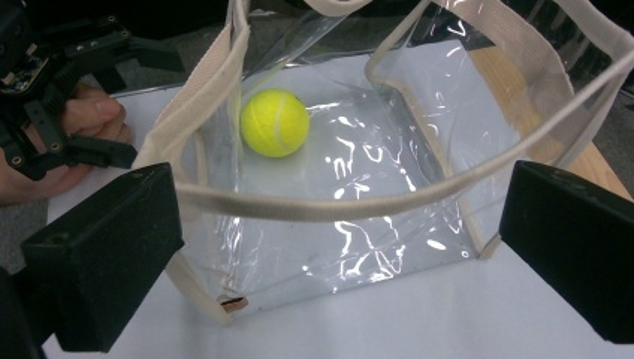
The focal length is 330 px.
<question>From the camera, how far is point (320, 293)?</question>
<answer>0.290 metres</answer>
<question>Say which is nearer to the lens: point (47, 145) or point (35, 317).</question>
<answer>point (35, 317)</answer>
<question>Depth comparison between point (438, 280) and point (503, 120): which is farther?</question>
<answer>point (503, 120)</answer>
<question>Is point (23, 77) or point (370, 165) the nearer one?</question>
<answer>point (23, 77)</answer>
